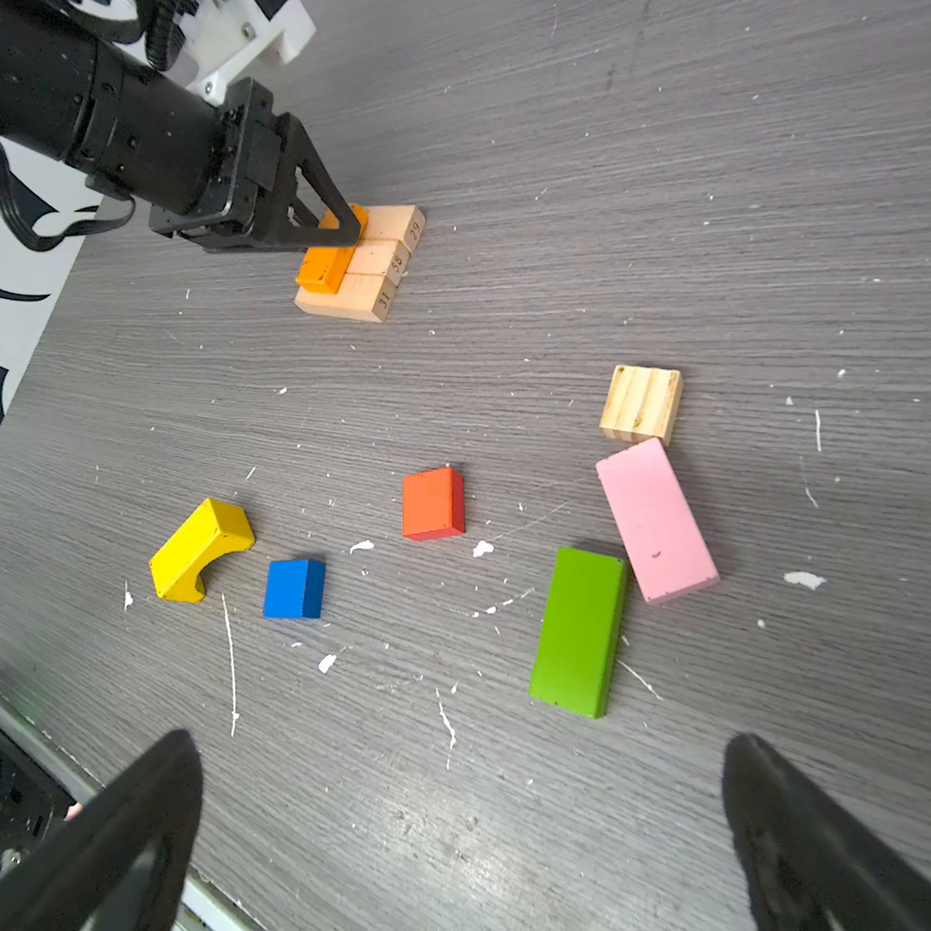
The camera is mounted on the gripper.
Query: Would it be false to say the pink block seen at (670, 559) is to the right of the blue block seen at (296, 579) from the camera's view?
Result: no
Query: If the blue block seen at (296, 579) is struck on the side facing toward the green block seen at (573, 668), which way does it get knocked from the camera's view, right or left?
Result: left
Query: If this picture were projected onto a screen, which side would the pink block seen at (670, 559) be on for the audience in front: right or left?
Result: right
